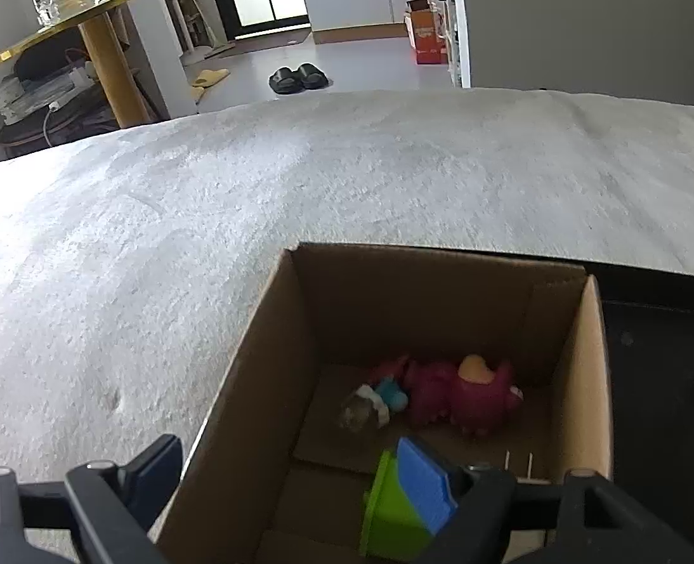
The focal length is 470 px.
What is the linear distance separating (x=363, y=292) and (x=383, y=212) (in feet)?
0.70

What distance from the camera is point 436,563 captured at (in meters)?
0.06

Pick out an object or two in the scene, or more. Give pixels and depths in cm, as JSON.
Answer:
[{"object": "green cup", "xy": [390, 520], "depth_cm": 18.2}, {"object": "magenta toy", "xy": [463, 393], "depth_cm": 23.9}, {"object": "cardboard box", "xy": [593, 365], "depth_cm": 18.5}]

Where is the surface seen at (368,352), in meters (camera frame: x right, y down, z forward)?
(0.013, 0.042, 0.283)

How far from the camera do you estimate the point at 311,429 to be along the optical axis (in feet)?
0.87

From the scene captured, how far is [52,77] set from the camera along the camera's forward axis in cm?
130.2

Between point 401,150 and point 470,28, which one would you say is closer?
point 401,150

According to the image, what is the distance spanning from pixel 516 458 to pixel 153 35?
191.9 cm

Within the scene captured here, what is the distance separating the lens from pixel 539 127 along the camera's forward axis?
1.795ft

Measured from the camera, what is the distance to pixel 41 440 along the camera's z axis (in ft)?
0.96

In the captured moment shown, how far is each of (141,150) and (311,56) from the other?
2124 millimetres

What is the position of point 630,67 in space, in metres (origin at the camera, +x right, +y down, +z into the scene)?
(1.044, -0.790, 1.344)

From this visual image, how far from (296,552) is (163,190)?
47.9 centimetres

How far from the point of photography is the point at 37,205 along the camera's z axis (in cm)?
62.2

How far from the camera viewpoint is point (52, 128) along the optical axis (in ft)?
3.96

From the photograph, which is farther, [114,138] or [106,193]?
[114,138]

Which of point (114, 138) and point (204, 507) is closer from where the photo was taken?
point (204, 507)

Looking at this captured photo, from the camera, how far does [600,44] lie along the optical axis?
4.329 feet
